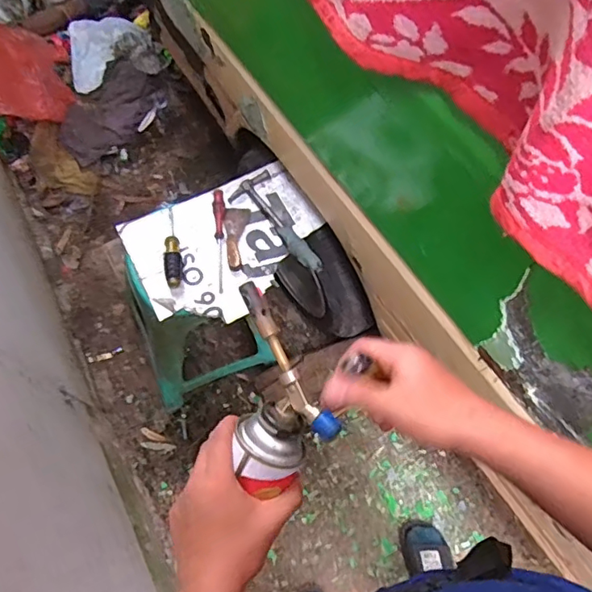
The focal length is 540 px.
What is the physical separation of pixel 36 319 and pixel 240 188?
50.1 centimetres

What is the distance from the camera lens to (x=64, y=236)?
1514mm

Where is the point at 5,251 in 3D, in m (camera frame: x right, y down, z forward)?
(-0.598, -0.092, 1.104)

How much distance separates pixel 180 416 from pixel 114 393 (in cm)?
18.0

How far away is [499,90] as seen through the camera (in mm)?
513

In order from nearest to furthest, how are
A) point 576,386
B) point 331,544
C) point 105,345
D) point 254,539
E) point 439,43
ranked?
point 254,539 < point 439,43 < point 576,386 < point 331,544 < point 105,345

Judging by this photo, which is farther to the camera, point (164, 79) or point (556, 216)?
point (164, 79)

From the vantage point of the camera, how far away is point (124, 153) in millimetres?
1598

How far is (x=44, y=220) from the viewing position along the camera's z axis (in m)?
1.52

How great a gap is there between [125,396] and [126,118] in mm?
809

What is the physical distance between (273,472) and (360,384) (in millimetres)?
108

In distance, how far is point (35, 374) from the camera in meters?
0.94

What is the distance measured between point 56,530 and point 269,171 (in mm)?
737

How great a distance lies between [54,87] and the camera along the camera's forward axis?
4.944ft

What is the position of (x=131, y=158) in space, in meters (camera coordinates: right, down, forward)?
(-0.493, -0.413, 1.614)

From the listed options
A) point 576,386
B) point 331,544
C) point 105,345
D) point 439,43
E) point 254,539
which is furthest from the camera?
point 105,345

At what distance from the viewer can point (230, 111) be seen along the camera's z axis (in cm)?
118.5

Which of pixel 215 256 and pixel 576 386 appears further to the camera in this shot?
pixel 215 256

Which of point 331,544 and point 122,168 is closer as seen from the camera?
point 331,544

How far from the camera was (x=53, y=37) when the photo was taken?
1604mm

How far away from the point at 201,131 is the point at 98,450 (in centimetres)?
100.7

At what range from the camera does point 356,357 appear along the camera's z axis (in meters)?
0.43

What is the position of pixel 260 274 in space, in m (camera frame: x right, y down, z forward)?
(-0.068, -0.042, 1.044)
